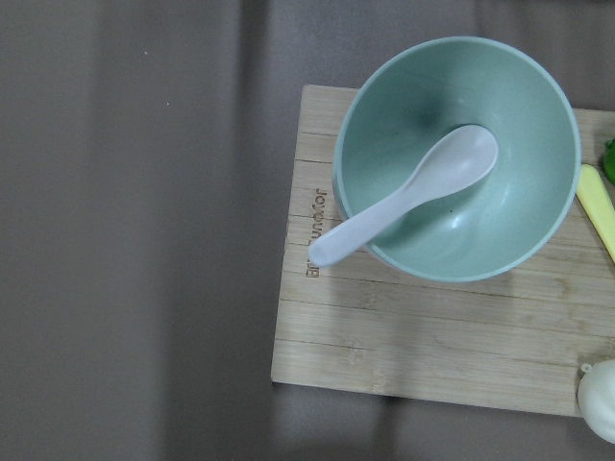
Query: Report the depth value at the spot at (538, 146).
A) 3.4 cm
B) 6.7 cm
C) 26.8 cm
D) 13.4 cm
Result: C
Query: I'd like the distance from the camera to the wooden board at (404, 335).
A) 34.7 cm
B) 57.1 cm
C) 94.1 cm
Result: A
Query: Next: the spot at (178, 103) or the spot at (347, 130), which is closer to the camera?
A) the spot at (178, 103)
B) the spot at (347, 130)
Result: B
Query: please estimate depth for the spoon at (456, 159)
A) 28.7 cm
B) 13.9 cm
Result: A
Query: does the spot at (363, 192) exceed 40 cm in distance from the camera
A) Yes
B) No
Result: B
